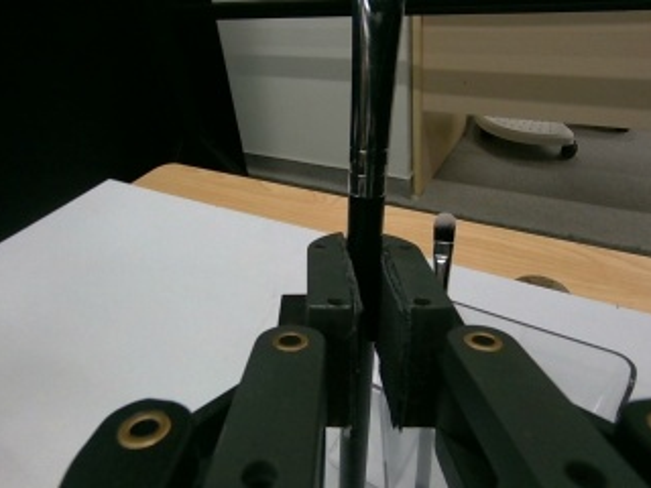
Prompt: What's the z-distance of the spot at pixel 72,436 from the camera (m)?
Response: Approx. 0.29 meters

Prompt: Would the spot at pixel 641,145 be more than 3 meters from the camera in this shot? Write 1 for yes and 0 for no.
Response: 0

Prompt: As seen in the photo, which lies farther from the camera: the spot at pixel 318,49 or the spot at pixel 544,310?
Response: The spot at pixel 318,49

